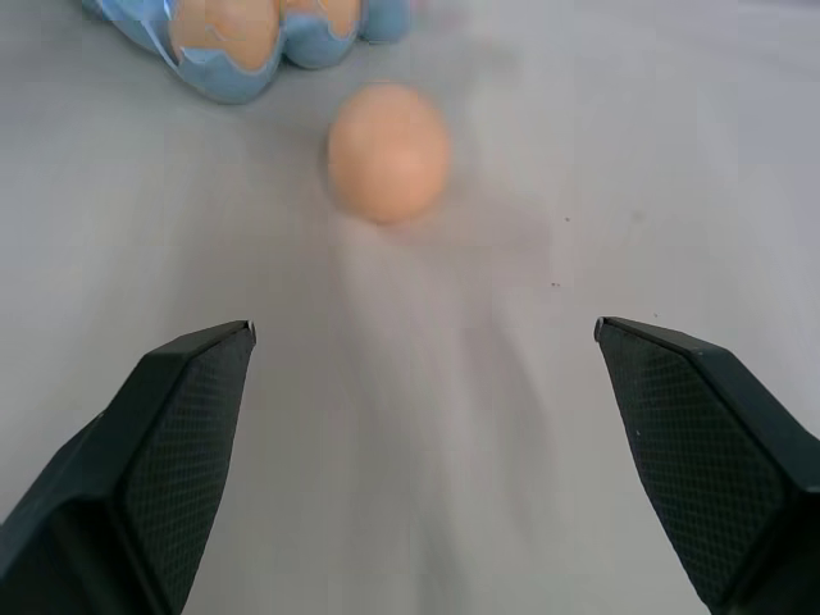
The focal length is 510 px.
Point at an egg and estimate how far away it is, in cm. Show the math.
Pixel: (388, 141)
Opposite edges: (328, 153), (450, 153)
Apparent span = 450 - 328 = 122 px
Physical span ≈ 4.3 cm
Depth = focal length × physical span / apparent span = 510 × 4.3 / 122 = 18.0 cm
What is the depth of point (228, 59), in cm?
19.8
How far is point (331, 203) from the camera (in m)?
0.19
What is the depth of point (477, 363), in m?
0.15
